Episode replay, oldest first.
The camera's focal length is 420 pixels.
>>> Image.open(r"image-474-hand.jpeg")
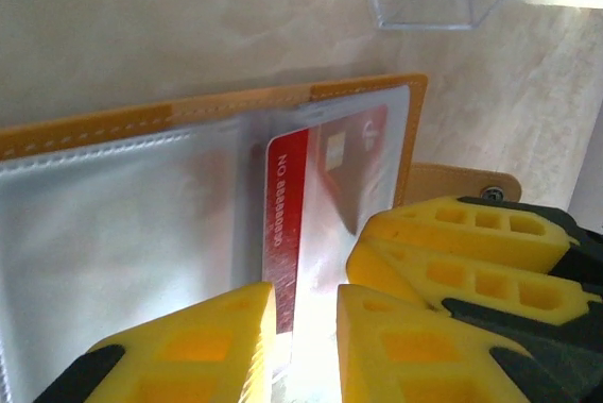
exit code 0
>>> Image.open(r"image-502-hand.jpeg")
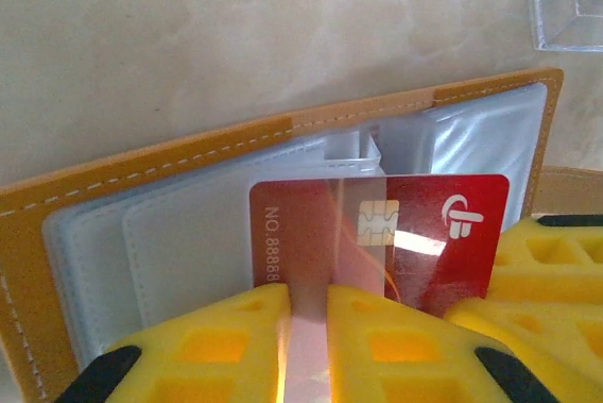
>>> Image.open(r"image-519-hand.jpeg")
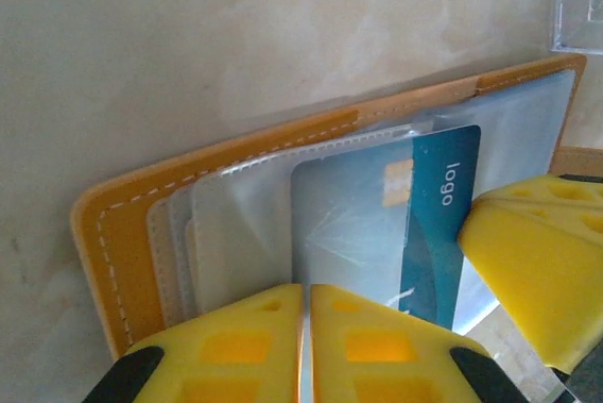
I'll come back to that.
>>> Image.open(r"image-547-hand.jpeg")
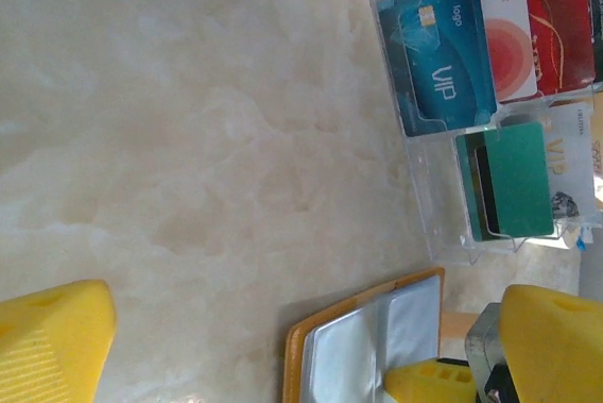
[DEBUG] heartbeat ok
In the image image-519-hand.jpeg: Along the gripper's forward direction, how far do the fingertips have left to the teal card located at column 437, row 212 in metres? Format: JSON {"answer_m": 0.023}
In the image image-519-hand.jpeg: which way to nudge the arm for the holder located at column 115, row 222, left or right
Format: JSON {"answer": "left"}
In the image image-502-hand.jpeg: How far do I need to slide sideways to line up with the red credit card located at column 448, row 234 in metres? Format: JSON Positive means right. {"right_m": 0.030}
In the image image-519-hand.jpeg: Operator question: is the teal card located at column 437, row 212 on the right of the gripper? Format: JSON {"answer": true}
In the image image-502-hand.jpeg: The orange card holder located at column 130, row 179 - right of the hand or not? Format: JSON {"answer": false}
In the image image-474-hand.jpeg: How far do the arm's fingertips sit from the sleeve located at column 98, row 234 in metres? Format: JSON {"answer_m": 0.046}
